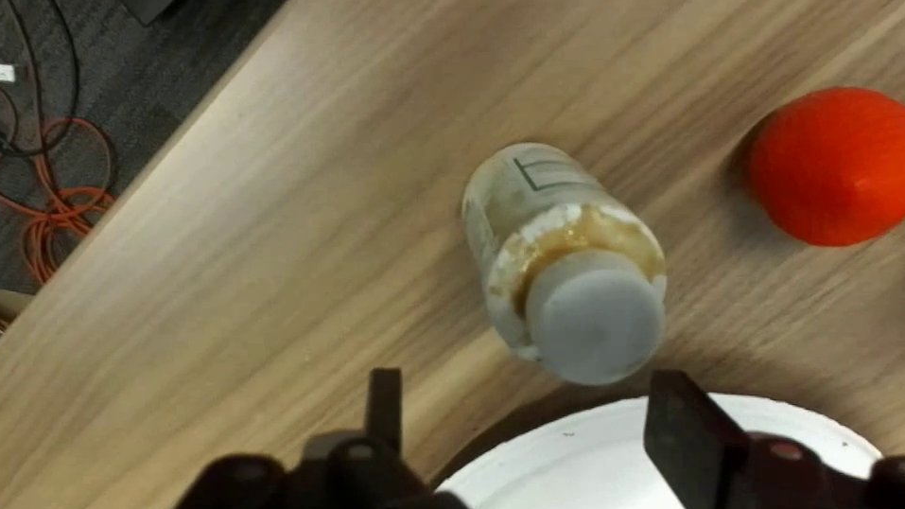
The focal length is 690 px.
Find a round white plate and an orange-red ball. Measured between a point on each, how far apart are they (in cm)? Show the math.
Round white plate: at (565, 489), depth ≈ 27.7 cm
Orange-red ball: at (846, 158), depth ≈ 18.0 cm
Offset across the image ≈ 12.1 cm
Depth offset = 27.7 - 18.0 = 9.7 cm
Distance = sqrt(offset across the image^2 + depth offset^2) = sqrt(12.1^2 + 9.7^2) = 15.5 cm
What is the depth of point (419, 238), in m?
0.234
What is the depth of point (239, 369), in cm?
25.7
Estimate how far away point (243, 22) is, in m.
1.210
